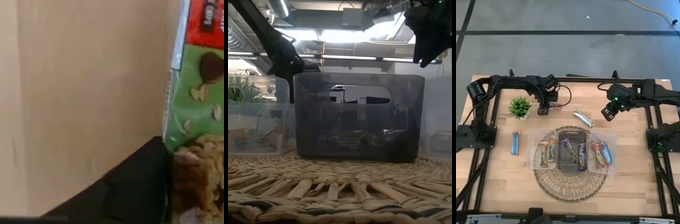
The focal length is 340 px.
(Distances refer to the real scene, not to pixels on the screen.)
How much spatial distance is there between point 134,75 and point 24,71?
3.2 cm

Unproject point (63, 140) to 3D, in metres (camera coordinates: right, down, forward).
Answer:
(-0.014, 0.008, 0.106)

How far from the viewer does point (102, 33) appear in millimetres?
98

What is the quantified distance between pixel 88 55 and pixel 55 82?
1.3 centimetres

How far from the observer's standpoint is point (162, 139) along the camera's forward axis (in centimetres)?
9.2

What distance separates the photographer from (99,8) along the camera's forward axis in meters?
0.097

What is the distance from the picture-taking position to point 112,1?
9.6 centimetres

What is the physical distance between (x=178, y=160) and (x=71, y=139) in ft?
0.120

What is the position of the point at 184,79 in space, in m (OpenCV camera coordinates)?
(0.017, -0.008, 0.080)

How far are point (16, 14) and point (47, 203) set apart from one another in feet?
0.187

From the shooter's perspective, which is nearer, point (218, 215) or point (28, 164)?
point (218, 215)

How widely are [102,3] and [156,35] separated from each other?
0.058ft

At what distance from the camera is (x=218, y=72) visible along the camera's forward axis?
77 mm

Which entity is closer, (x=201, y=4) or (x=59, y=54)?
(x=201, y=4)

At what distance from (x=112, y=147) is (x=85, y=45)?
30 millimetres

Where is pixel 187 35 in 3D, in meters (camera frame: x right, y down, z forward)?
(0.018, -0.018, 0.079)

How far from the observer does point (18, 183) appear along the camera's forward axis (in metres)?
0.112

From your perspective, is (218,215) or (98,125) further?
(98,125)

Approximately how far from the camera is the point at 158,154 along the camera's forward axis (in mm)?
89

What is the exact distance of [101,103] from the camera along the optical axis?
0.334ft

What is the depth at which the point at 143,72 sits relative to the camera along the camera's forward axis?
0.318 ft
